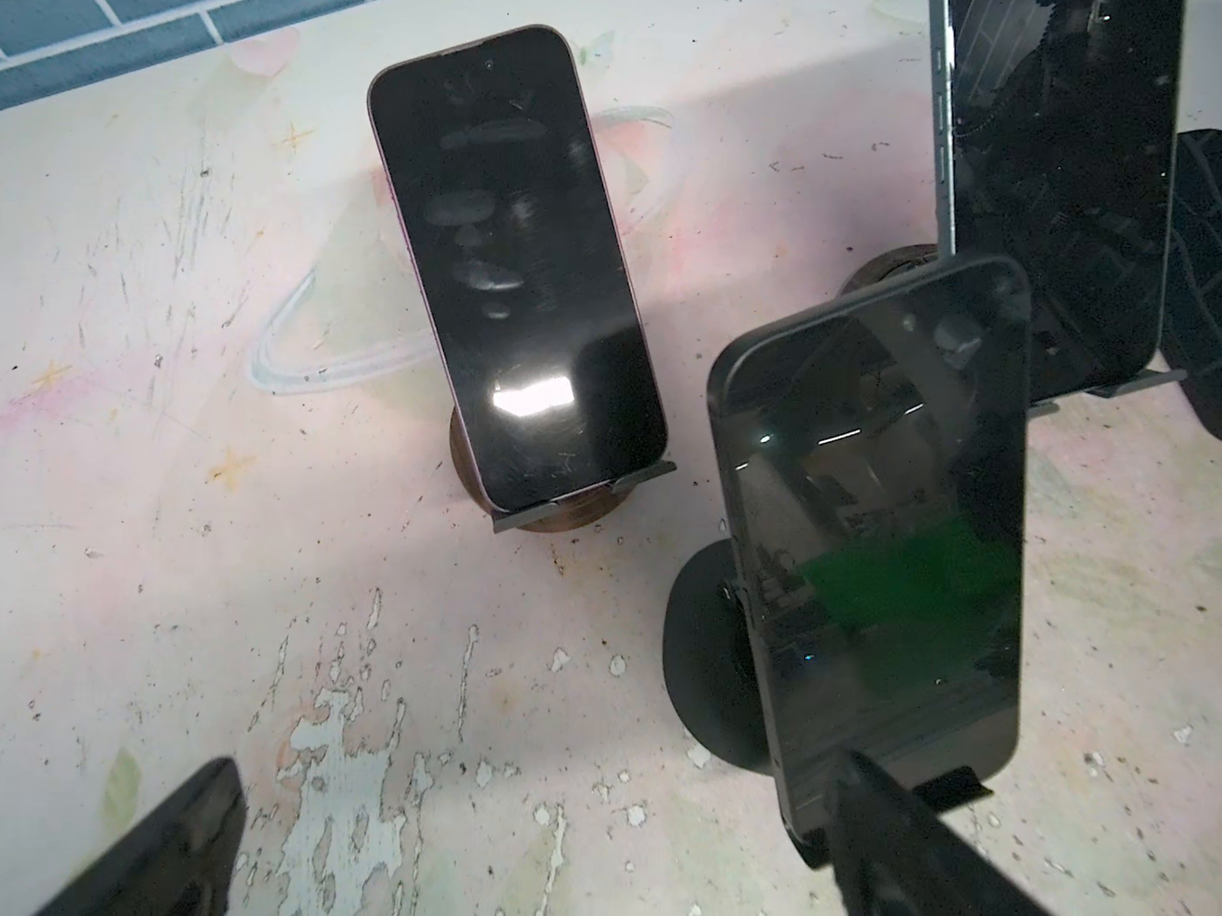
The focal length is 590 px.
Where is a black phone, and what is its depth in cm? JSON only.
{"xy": [870, 403], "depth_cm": 12.5}
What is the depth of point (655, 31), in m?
0.385
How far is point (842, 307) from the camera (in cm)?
11.8
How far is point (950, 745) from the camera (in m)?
0.167
